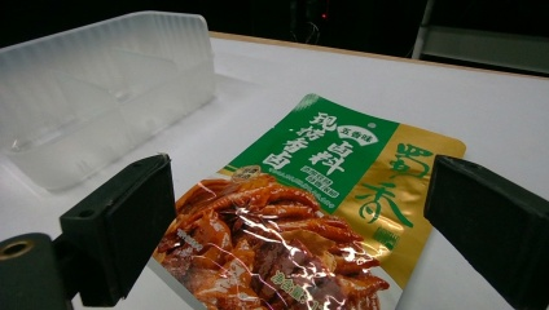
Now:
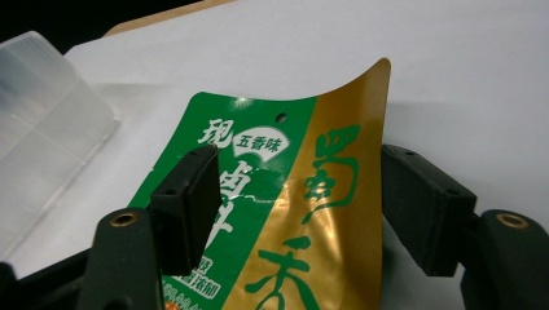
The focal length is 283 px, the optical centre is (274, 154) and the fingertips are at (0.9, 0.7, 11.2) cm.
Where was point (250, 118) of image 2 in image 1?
[349, 119]
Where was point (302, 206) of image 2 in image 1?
[389, 171]
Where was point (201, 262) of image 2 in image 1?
[325, 180]
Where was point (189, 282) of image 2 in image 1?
[319, 186]
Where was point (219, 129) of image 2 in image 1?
[326, 119]
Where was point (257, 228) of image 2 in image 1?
[360, 174]
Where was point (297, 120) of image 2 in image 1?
[384, 130]
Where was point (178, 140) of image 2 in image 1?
[293, 116]
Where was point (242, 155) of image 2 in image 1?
[345, 138]
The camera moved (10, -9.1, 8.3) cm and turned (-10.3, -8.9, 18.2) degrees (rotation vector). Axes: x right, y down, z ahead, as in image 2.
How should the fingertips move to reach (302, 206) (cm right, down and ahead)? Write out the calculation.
Same point in image 1: (389, 171)
Lens distortion: small
Corrected for the turn = (389, 171) rotated by (10.3, 8.9, -18.2) degrees = (437, 72)
Disparity in x = 437 - 302 = 135 px
Pixels from centre = 437 - 274 = 163 px
Depth = (focal length * move right - pixels from centre * move ahead) / disparity = (283 * 10 - 163 * 8.3) / 135 = (2830 - 1352.9) / 135 = 1477.1 / 135 = 10.9 cm
Right of the camera = (x - centre x) * depth / focal length = (302 - 274) * 10.9 / 283 = 1.1 cm
Down from the camera = (y - centre y) * depth / focal length = (206 - 154) * 10.9 / 283 = 2.0 cm
Offset = (right, down, depth) - fingertips = (1.1, 2.0, 10.9) - (0.9, 0.7, 11.2) = (0.2, 1.3, -0.3) cm
Would closing now pinch that exact spot? maybe
